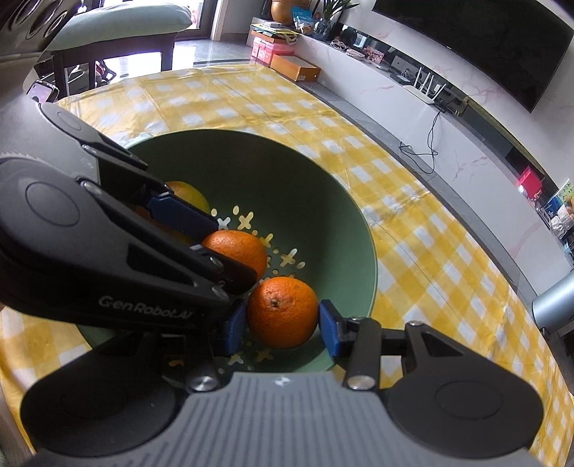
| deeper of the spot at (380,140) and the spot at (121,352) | The spot at (380,140). |
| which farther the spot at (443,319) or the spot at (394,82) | The spot at (394,82). |
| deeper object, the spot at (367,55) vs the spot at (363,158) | The spot at (367,55). |
